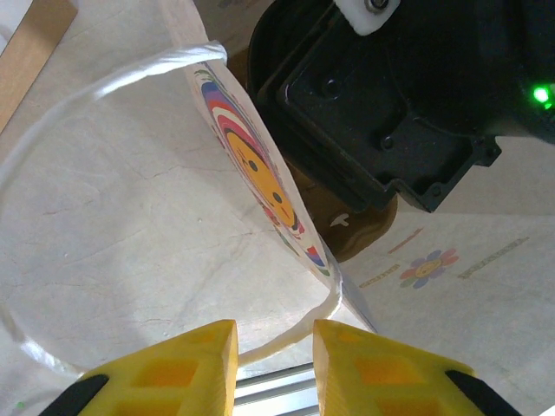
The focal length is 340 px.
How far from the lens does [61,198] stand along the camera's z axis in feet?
1.110

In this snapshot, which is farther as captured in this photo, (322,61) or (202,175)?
(202,175)

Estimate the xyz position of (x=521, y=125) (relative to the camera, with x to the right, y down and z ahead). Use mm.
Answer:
(53, -18, 72)

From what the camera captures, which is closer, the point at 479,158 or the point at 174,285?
the point at 479,158

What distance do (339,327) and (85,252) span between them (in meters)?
0.331

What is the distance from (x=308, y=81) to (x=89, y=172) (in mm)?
316

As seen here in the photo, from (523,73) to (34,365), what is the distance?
437 millimetres

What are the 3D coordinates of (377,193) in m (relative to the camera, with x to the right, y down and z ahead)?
(0.038, -0.006, 0.125)

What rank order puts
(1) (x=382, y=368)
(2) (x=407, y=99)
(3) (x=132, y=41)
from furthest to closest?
(3) (x=132, y=41) > (2) (x=407, y=99) > (1) (x=382, y=368)

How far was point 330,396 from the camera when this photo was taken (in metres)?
0.071

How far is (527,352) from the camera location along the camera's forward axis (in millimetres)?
106

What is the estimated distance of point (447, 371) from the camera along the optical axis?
63 mm

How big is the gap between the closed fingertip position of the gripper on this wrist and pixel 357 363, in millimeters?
30

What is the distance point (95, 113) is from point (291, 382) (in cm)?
34.7

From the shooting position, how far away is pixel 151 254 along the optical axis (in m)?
0.348

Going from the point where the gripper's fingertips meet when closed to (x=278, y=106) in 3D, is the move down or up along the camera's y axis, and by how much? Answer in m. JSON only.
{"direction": "up", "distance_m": 0.066}

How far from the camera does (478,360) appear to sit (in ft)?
0.377

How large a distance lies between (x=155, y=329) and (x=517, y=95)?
1.185 feet

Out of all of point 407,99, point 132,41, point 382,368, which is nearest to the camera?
point 382,368

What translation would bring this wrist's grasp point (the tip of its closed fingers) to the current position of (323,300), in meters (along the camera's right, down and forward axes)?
(0.054, 0.063, 0.273)

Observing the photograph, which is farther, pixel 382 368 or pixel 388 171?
pixel 388 171

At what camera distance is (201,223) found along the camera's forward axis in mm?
353

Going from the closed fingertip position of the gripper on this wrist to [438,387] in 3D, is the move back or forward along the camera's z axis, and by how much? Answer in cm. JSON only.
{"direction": "back", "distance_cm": 3.5}

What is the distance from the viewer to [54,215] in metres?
0.338

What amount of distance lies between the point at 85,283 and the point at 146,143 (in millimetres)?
155

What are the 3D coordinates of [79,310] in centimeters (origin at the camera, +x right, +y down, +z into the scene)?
(-19.6, 10.3, 34.2)

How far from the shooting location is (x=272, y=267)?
0.361 m
